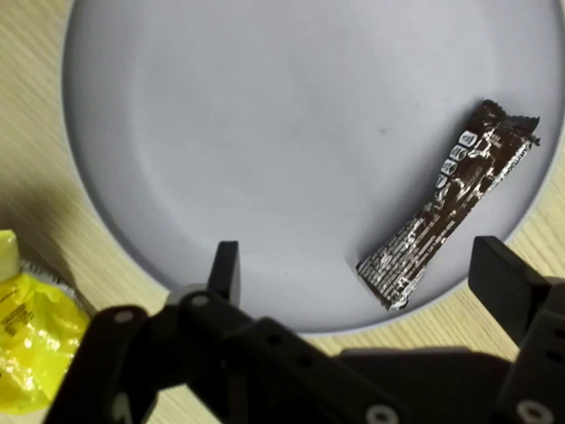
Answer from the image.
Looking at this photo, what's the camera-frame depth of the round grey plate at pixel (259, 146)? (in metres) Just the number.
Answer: 0.250
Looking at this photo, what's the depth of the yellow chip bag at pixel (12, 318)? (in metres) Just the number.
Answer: 0.259
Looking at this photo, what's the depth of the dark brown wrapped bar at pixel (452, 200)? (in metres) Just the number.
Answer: 0.242
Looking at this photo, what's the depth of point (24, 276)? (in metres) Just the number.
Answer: 0.262
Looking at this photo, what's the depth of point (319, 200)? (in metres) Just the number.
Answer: 0.258
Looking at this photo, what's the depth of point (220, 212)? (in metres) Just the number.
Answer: 0.263
